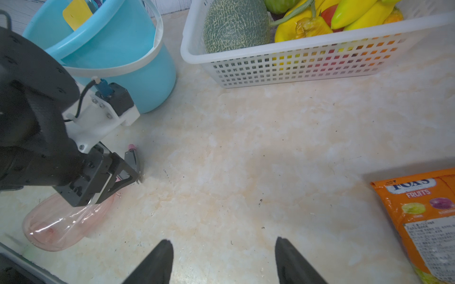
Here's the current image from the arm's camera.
Question: Tell me which way, left or right, the TCP should go for the basket seen at column 356, row 52.
Answer: Right

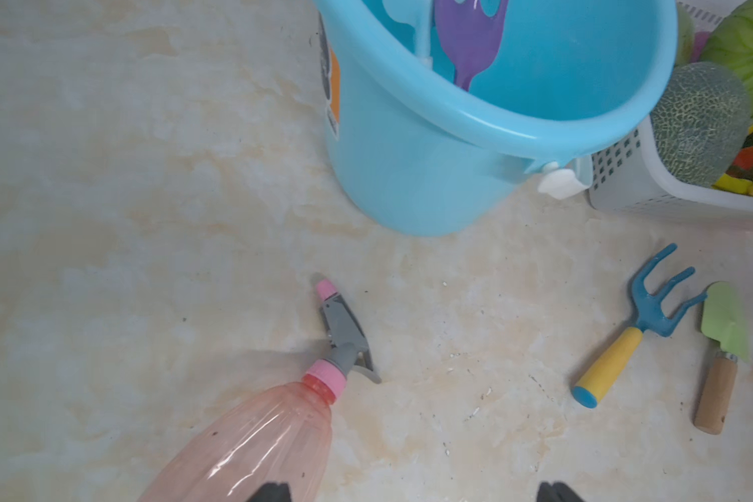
Question: Tell me which way, left or right, the TCP should go for the wooden handle seen at column 718, row 386.
Answer: Right

